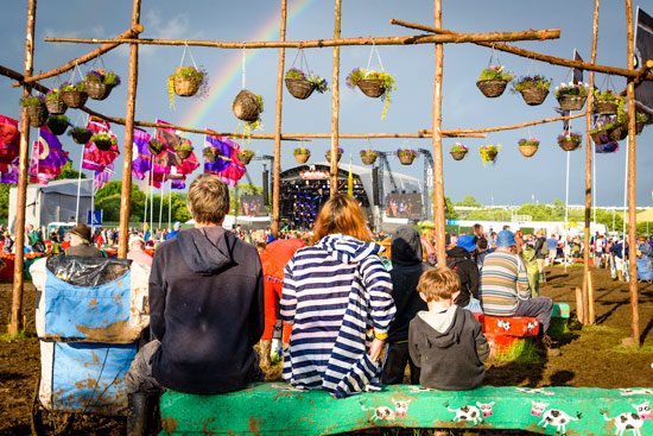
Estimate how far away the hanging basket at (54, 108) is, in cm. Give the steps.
Opposite edges: (46, 107), (67, 107)
Actual size ≈ 32.0 cm
Size in pixels = 67 - 46 = 21 px
Focal length ≈ 540 px
Depth = focal length · actual size / size in pixels = 540 · 32.0 / 21 = 822.9 cm
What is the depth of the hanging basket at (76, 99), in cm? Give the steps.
Opposite edges: (61, 98), (87, 99)
Actual size ≈ 38.1 cm
Size in pixels = √((87 - 61)² + (99 - 98)²) = 26 px
Depth = focal length · actual size / size in pixels = 540 · 38.1 / 26 = 791.3 cm
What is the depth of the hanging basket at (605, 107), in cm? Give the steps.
Opposite edges: (593, 106), (616, 108)
Actual size ≈ 39.2 cm
Size in pixels = √((616 - 593)² + (108 - 106)²) = 23 px
Depth = focal length · actual size / size in pixels = 540 · 39.2 / 23 = 920.3 cm
